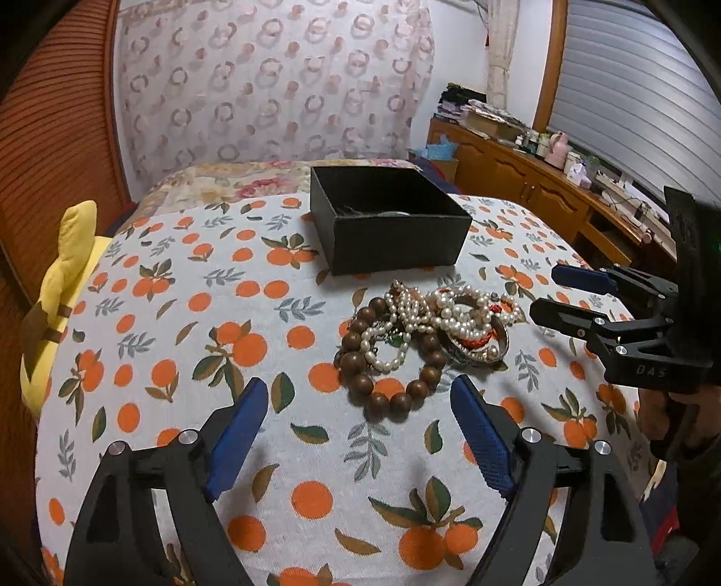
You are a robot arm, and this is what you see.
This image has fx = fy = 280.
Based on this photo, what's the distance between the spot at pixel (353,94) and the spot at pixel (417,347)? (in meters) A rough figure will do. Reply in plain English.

Approximately 2.1m.

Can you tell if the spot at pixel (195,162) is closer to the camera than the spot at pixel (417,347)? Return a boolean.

False

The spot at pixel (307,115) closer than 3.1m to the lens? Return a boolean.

True

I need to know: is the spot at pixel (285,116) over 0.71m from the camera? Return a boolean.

True

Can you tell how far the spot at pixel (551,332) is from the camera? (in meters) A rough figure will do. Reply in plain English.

It's 0.2m away.

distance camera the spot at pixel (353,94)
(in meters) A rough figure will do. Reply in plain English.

Roughly 1.6m.

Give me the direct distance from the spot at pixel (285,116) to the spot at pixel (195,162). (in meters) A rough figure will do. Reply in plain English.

~0.7m

